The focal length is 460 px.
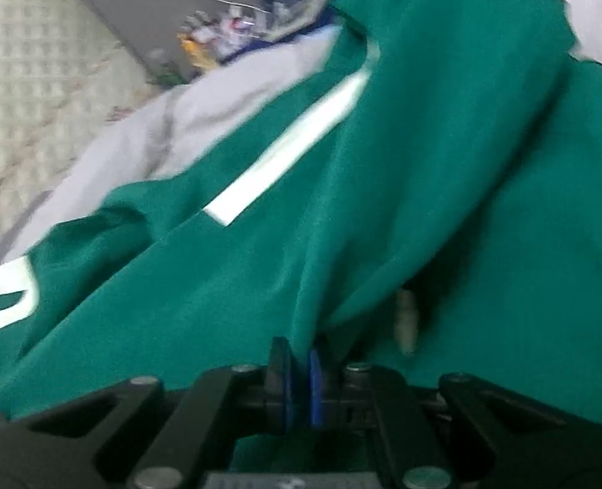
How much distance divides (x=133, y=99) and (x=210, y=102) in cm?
54.6

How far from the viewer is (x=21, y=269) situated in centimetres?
47.3

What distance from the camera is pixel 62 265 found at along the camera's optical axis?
0.423 metres

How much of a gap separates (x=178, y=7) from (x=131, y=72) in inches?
12.96

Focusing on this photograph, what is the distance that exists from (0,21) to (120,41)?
327 mm

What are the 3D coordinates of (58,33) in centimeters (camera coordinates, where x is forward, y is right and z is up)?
(86.0, -56.4, 49.2)

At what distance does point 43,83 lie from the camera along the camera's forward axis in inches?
32.96

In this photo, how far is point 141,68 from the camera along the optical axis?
1.045 meters

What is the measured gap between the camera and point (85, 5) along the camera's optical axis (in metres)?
0.913

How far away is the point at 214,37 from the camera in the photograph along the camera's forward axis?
1.165 metres

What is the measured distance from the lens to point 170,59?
1161 millimetres

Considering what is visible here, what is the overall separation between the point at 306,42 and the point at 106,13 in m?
0.757

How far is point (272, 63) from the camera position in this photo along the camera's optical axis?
562mm

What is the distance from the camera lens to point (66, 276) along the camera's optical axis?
0.410 m

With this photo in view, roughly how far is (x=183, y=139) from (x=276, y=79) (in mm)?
154

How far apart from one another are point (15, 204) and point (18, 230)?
15.4 cm

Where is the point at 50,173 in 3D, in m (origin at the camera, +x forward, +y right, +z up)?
(0.854, -0.536, 0.152)

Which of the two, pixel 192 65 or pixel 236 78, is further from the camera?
pixel 192 65

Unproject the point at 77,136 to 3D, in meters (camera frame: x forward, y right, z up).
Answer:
(0.903, -0.499, 0.241)
